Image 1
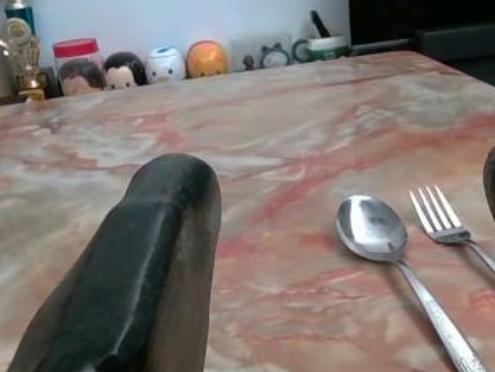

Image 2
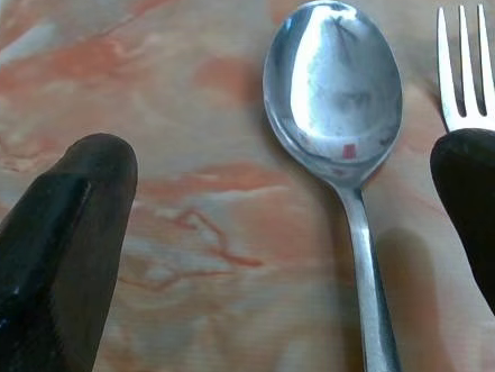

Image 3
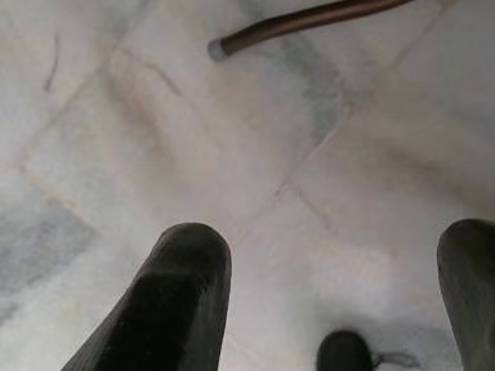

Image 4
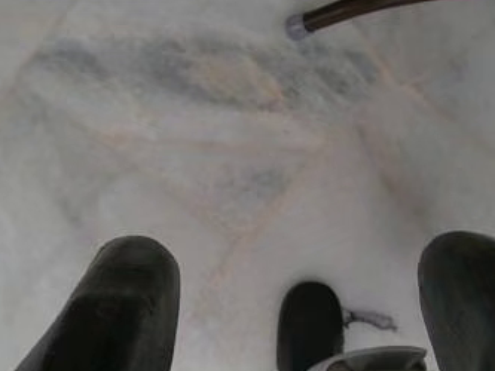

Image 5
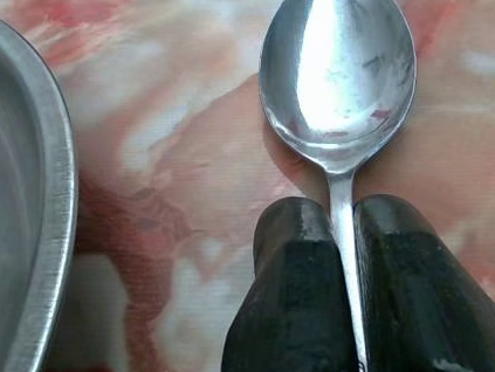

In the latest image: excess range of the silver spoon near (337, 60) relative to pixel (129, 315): 28 millimeters
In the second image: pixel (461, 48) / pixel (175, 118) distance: 99 millimeters
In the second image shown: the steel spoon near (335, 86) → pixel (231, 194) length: 43 millimeters
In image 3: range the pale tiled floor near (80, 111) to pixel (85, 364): 677 millimeters
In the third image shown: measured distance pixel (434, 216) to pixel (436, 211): 7 millimeters
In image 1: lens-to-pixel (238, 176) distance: 466 millimeters
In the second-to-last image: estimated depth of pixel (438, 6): 676 millimeters
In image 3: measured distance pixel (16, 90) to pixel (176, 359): 726 millimeters
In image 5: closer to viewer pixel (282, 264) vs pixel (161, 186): pixel (282, 264)
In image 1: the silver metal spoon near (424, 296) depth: 273 millimeters
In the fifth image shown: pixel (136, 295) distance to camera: 105 millimeters
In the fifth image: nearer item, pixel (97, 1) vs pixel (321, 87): pixel (321, 87)
